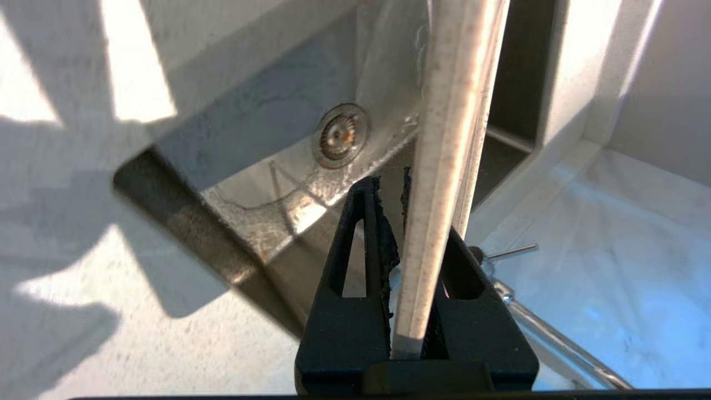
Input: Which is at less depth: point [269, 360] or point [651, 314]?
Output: point [269, 360]
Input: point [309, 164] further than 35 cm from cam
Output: Yep
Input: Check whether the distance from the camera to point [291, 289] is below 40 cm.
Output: Nope
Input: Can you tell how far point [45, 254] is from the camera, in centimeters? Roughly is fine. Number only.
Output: 19
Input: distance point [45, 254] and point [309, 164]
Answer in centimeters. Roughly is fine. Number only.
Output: 41
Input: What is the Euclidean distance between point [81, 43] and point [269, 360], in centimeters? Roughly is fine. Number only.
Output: 34
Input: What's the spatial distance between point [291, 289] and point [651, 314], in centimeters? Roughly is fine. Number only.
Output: 55
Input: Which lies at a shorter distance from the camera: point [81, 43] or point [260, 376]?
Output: point [81, 43]
